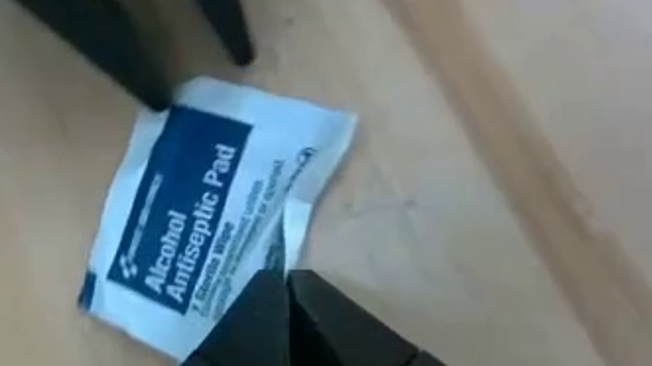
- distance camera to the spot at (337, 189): 114 millimeters.
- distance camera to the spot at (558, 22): 110 millimeters.
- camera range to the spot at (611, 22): 108 millimeters.
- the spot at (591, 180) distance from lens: 105 millimeters.
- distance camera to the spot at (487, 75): 111 millimeters.
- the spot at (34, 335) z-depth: 123 millimeters.
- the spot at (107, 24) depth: 106 millimeters.
